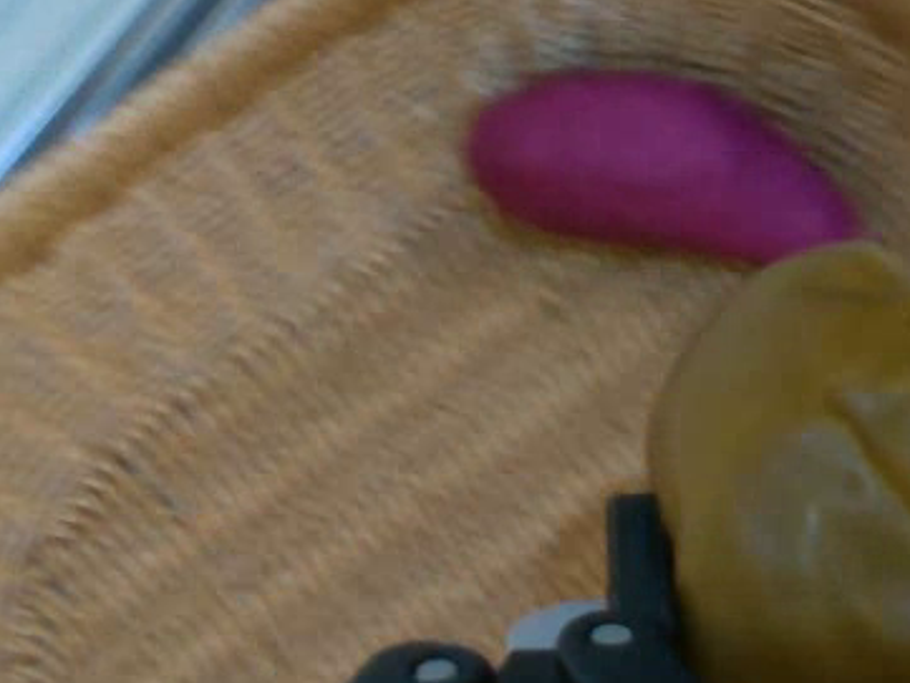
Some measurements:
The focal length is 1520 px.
For an arm entering from the right edge of the camera's view, which of the yellow-orange potato-like vegetable @ (853, 487) or the magenta-purple tapered root vegetable @ (623, 160) is first in line?
the yellow-orange potato-like vegetable

In 'the magenta-purple tapered root vegetable @ (623, 160) is ___ the camera than the yellow-orange potato-like vegetable @ (853, 487)', which phrase, closer to or farther from, would make the sentence right?
farther from

If the camera may only move in a straight line, which of the yellow-orange potato-like vegetable @ (853, 487) or the magenta-purple tapered root vegetable @ (623, 160) is the longer trip to bump?
the magenta-purple tapered root vegetable

Exchanging the magenta-purple tapered root vegetable @ (623, 160) with the yellow-orange potato-like vegetable @ (853, 487), does the magenta-purple tapered root vegetable @ (623, 160) travel toward the image's right or left side?
right

